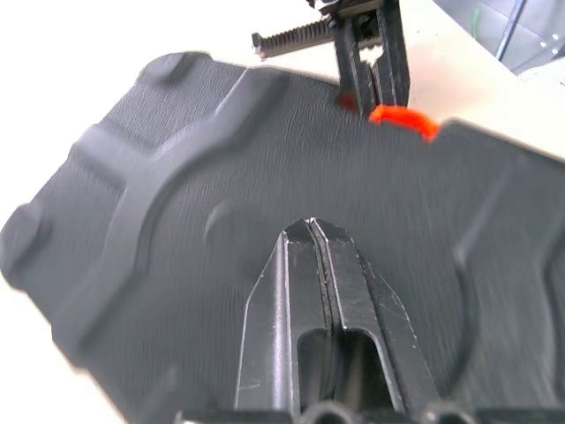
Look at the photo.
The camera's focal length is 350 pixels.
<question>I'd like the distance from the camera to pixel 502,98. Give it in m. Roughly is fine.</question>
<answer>It's about 0.17 m away.</answer>
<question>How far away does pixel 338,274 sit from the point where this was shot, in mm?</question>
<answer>Roughly 69 mm.</answer>
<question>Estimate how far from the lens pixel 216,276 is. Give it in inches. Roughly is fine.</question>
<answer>I'd estimate 4 in.</answer>
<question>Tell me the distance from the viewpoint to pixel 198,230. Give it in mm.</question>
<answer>It's roughly 118 mm from the lens.</answer>
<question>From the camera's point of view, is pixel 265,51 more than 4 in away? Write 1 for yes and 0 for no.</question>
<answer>1</answer>
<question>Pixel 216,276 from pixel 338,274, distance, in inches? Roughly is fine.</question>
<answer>Looks like 2 in.</answer>
